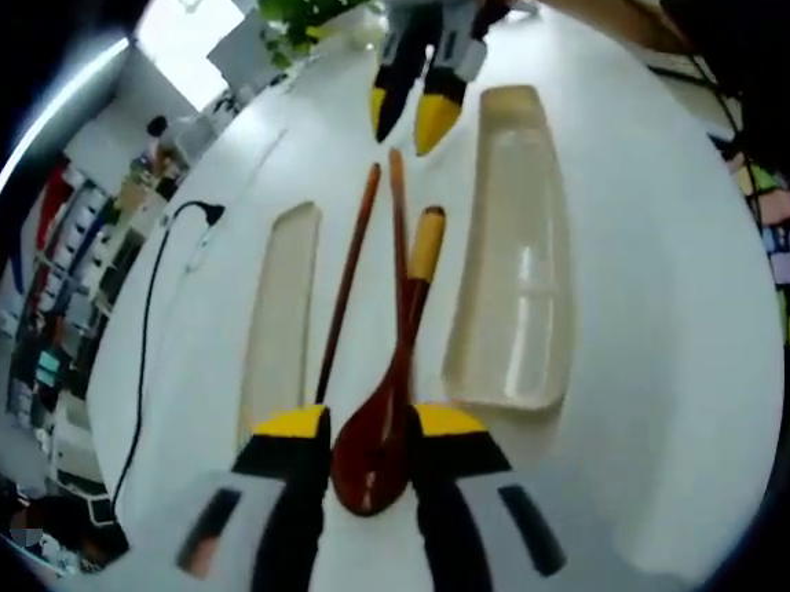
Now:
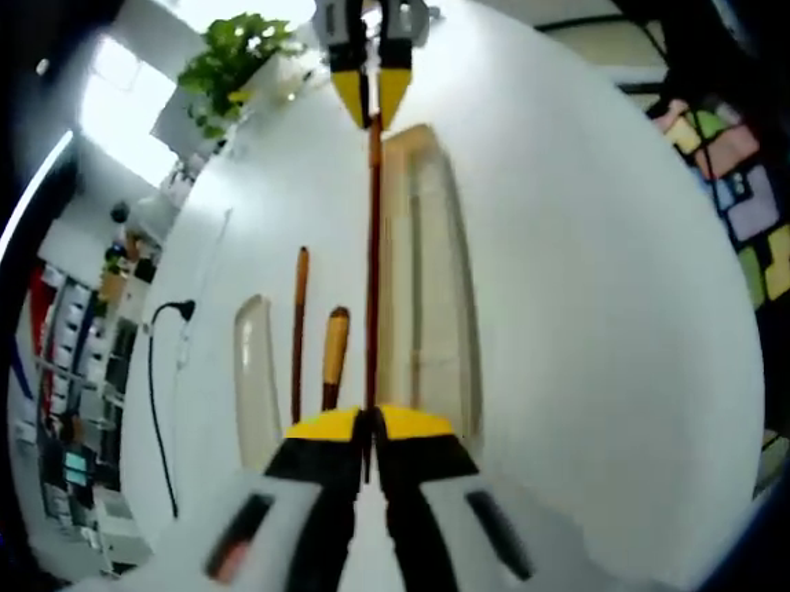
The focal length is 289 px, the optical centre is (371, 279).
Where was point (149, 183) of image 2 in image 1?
[192, 105]
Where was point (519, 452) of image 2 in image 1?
[599, 410]
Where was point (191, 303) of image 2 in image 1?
[221, 208]
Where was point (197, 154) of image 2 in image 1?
[249, 86]
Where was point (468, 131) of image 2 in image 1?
[567, 109]
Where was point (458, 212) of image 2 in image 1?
[557, 169]
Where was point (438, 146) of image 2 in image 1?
[541, 108]
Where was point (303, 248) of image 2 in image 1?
[376, 164]
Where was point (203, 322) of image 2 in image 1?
[229, 229]
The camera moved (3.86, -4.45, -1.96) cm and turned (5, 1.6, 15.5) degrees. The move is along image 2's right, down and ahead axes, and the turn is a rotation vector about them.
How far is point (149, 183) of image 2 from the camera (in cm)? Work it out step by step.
Same point in image 1: (192, 105)
Lens distortion: too large to triangulate
Depth: about 290.1 cm
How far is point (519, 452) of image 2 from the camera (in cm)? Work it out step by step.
Same point in image 1: (599, 410)
Lens distortion: too large to triangulate
Depth: about 10.3 cm
